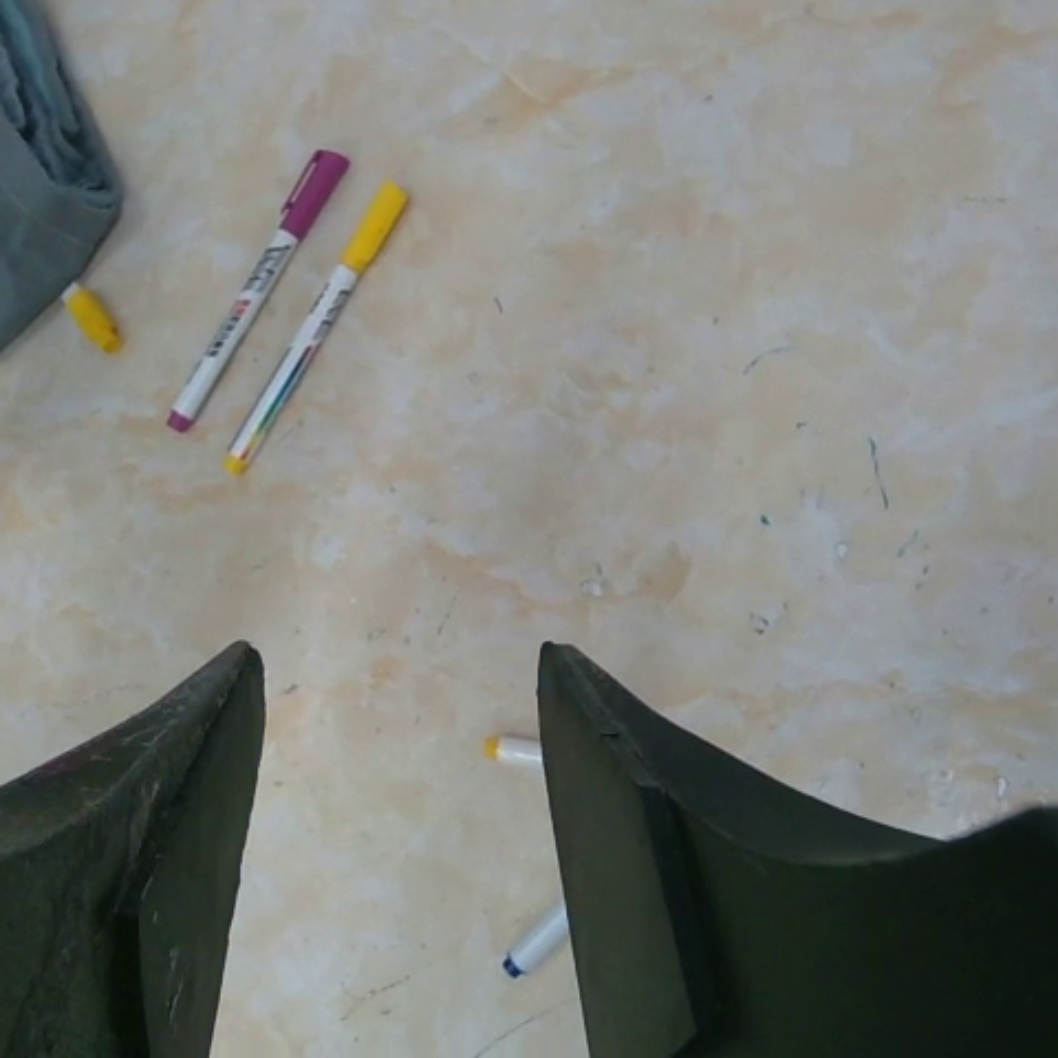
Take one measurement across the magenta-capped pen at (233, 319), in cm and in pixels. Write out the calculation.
Physical size ~ 13.9 cm
Opposite edges: (169, 426), (335, 153)
Size in pixels = sqrt((335 - 169)**2 + (426 - 153)**2) = 320 px
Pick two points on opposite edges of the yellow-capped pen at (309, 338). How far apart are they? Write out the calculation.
Physical size ~ 13.8 cm
Opposite edges: (232, 472), (397, 189)
Size in pixels = sqrt((397 - 232)**2 + (472 - 189)**2) = 328 px
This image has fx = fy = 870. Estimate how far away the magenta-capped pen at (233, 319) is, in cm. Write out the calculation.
Distance from the camera = focal length * physical size / size in pixels = 870 * 13.9 / 320 = 37.8 cm
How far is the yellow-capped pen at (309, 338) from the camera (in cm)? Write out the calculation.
Distance from the camera = focal length * physical size / size in pixels = 870 * 13.8 / 328 = 36.6 cm
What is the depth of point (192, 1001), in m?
0.098
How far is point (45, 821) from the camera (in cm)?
7.3
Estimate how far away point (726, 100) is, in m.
0.326
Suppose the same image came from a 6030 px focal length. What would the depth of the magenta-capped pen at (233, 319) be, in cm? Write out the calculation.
Distance from the camera = focal length * physical size / size in pixels = 6030 * 13.9 / 320 = 261.9 cm
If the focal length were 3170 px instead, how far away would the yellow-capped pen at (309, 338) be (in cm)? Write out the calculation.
Distance from the camera = focal length * physical size / size in pixels = 3170 * 13.8 / 328 = 133.4 cm
